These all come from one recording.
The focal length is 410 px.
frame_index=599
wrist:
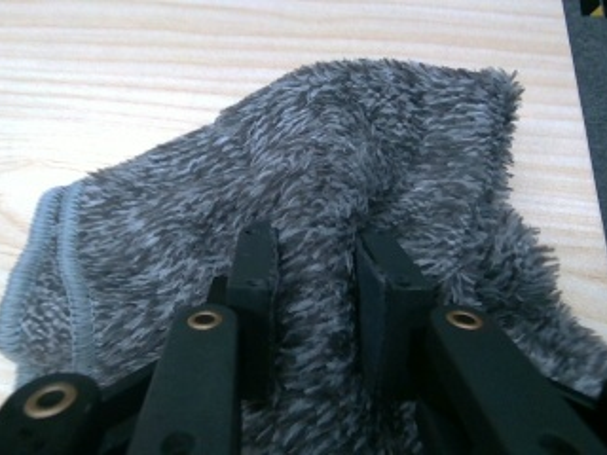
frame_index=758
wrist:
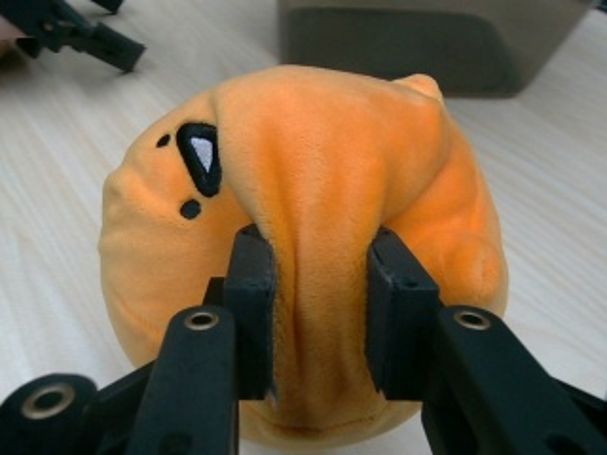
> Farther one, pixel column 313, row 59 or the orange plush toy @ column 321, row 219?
Checking pixel column 313, row 59 against the orange plush toy @ column 321, row 219, the farther from the camera turns out to be pixel column 313, row 59.
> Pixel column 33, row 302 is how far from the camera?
The scene depth at pixel column 33, row 302 is 20.8 centimetres.
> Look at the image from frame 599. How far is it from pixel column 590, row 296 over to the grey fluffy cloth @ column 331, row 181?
The Euclidean distance from pixel column 590, row 296 to the grey fluffy cloth @ column 331, row 181 measures 9.2 centimetres.
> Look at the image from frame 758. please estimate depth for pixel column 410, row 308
Pixel column 410, row 308 is at a depth of 7.4 centimetres.
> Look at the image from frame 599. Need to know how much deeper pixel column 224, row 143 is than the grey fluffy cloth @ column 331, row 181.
Subtracting the depth of the grey fluffy cloth @ column 331, row 181 from that of pixel column 224, row 143 gives 2.0 centimetres.
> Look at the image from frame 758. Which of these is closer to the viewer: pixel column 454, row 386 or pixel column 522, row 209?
Pixel column 454, row 386 and pixel column 522, row 209 differ in depth, and the closer of them is pixel column 454, row 386.
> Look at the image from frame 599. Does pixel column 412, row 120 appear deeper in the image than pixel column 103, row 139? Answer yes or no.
No.
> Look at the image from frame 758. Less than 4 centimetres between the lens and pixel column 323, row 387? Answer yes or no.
No.
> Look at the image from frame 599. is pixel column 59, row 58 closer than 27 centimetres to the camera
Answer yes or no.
Yes.
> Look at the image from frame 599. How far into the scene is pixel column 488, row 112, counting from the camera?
The distance from the camera to pixel column 488, row 112 comes out to 11.2 centimetres.
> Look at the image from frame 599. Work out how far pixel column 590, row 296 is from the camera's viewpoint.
The range from the camera to pixel column 590, row 296 is 12.9 centimetres.
